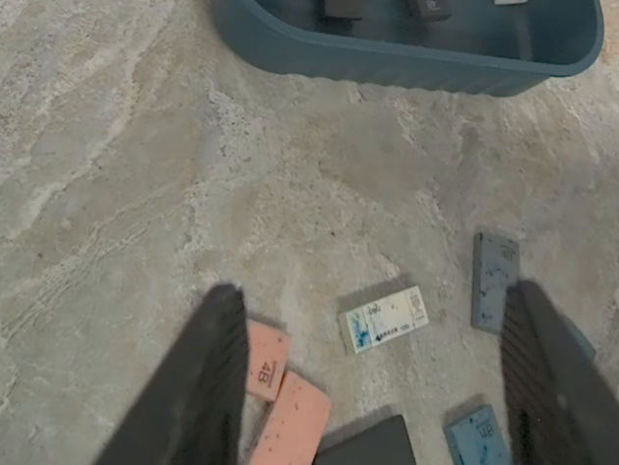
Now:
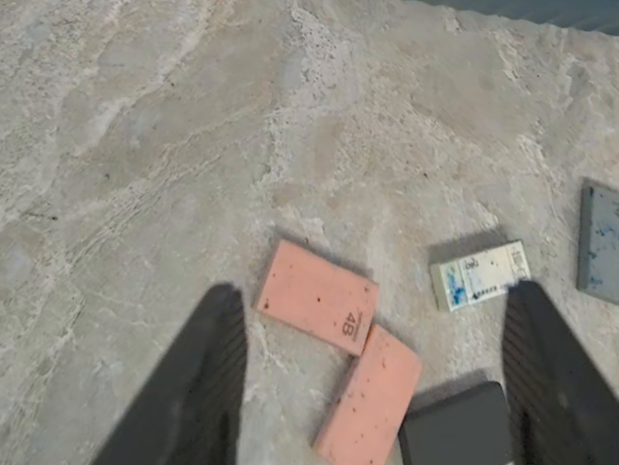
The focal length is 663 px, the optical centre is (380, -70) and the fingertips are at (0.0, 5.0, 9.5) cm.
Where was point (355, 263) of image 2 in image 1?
[270, 318]
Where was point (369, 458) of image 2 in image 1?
out of view
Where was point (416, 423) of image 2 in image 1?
[327, 458]
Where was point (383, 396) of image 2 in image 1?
[296, 436]
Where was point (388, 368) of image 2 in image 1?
[300, 410]
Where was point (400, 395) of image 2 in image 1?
[311, 434]
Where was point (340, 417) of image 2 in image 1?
[257, 457]
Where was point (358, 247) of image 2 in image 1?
[273, 303]
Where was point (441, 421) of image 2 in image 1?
[349, 454]
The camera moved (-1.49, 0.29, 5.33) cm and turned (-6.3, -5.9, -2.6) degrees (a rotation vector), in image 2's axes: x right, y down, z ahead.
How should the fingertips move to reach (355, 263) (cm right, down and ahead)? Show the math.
Same point in image 1: (270, 318)
Lens distortion: small, but non-square pixels can throw off triangulation
Depth ≈ 27.3 cm
Right of the camera ≈ -1.0 cm
Down from the camera ≈ 12.8 cm
From the fingertips = (right, down, depth) - fingertips = (-1.0, 12.8, 27.3) - (0.0, 5.0, 9.5) = (-1.0, 7.8, 17.8) cm
Between the fingers? no
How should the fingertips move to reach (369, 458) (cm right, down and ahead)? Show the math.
Same point in image 1: out of view, so can't triangulate
Depth ≈ 23.8 cm
Right of the camera ≈ -0.4 cm
Down from the camera ≈ 17.7 cm
From the fingertips = (right, down, depth) - fingertips = (-0.4, 17.7, 23.8) - (0.0, 5.0, 9.5) = (-0.4, 12.7, 14.3) cm
Between the fingers? no
